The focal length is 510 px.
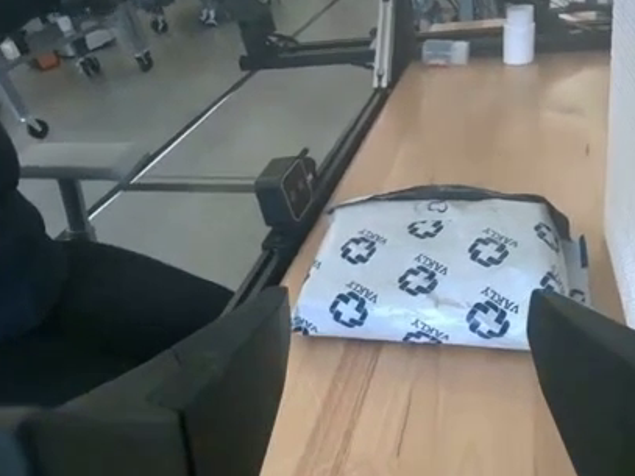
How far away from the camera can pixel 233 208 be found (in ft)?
6.486

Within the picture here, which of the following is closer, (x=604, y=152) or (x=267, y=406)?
(x=267, y=406)

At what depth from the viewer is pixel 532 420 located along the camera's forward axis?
0.257 metres

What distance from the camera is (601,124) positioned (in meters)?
0.490

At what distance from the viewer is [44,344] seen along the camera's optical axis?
508 millimetres

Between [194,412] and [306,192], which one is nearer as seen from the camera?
[194,412]

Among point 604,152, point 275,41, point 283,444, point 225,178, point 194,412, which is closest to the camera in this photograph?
point 194,412

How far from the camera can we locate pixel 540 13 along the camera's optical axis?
2.211ft

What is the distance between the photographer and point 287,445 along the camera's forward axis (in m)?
0.281

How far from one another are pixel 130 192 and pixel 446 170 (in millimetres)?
2075

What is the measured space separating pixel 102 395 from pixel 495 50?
2.545 feet

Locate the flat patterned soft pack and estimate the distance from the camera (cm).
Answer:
[434,270], 30.8 cm

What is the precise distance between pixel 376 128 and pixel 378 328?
1.131 feet

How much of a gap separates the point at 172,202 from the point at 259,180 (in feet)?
5.877

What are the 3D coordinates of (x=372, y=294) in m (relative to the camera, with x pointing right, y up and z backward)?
(0.034, -0.035, -0.310)

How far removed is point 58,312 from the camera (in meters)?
0.533

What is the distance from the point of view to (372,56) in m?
0.787

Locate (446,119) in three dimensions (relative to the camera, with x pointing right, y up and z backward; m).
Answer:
(0.154, 0.140, -0.580)
